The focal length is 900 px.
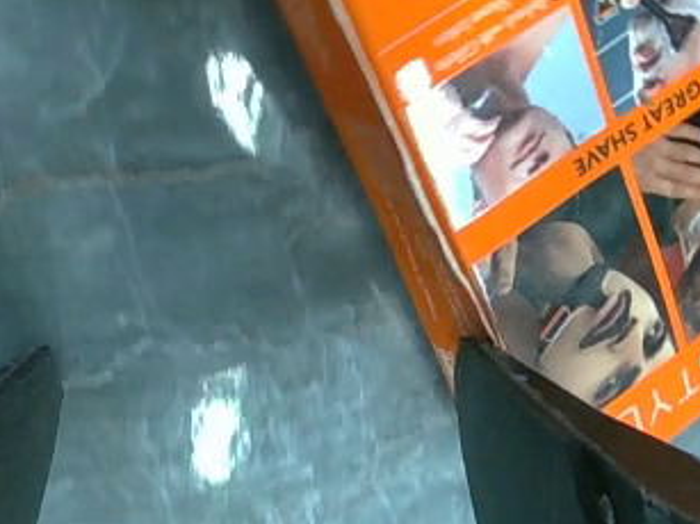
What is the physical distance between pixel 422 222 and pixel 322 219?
29 mm

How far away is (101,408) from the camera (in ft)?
0.508

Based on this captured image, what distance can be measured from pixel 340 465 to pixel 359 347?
0.025 meters

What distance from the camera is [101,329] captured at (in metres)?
0.151

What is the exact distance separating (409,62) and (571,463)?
5.7cm

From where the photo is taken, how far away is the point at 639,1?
5.39 inches

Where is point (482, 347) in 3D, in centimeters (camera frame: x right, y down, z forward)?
(2.0, 1.3, 14.3)

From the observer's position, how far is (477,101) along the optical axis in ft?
0.425

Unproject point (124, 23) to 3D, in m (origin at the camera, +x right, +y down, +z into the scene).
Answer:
(-0.036, -0.037, 0.137)

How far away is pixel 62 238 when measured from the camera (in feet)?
0.471

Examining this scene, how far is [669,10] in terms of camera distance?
0.139m

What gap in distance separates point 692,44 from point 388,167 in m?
0.051

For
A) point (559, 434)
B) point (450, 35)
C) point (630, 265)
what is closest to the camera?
point (559, 434)

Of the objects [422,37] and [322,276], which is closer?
[422,37]

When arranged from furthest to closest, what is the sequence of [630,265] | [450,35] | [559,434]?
[630,265] → [450,35] → [559,434]

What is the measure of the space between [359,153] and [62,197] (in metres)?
0.049

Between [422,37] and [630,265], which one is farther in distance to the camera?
[630,265]

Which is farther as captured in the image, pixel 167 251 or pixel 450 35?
pixel 167 251

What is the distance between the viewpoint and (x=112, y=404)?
15.5 centimetres

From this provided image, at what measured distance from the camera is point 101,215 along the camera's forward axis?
0.475ft

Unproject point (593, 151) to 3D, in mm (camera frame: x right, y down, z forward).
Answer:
(37, -17, 141)

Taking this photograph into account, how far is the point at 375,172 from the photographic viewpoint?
14.5 centimetres

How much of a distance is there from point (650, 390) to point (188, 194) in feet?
0.286
